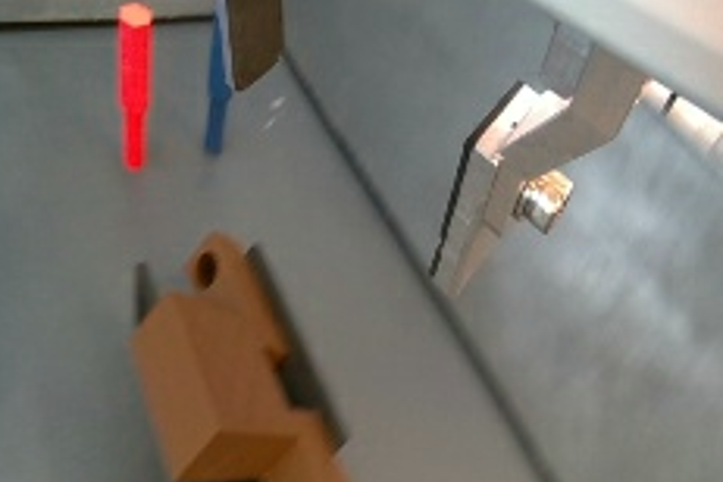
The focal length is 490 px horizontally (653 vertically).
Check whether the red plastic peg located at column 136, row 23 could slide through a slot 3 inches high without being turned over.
nope

